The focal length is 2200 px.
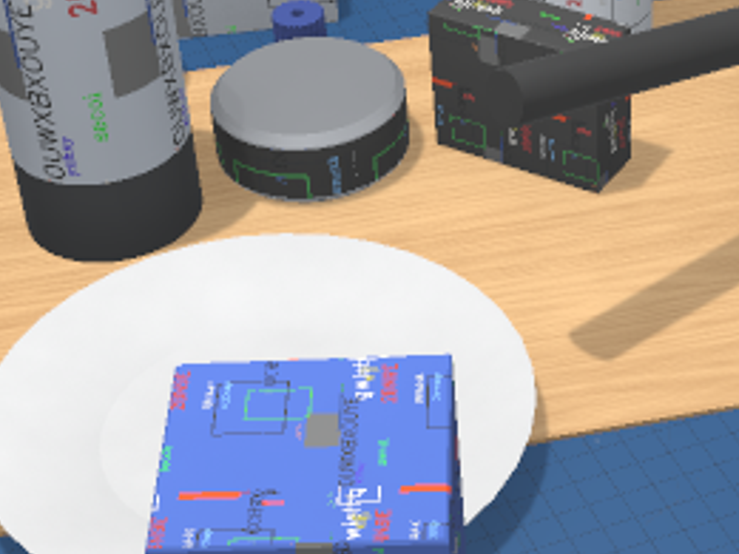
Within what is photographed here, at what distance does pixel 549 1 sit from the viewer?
3.191ft

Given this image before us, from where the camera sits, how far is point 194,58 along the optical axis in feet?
3.434

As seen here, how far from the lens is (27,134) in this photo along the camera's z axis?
89.1 cm

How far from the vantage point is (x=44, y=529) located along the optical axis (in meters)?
0.775

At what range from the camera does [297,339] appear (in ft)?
2.836

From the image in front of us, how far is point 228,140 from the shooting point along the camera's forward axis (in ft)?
3.079

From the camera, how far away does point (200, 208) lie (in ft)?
3.095
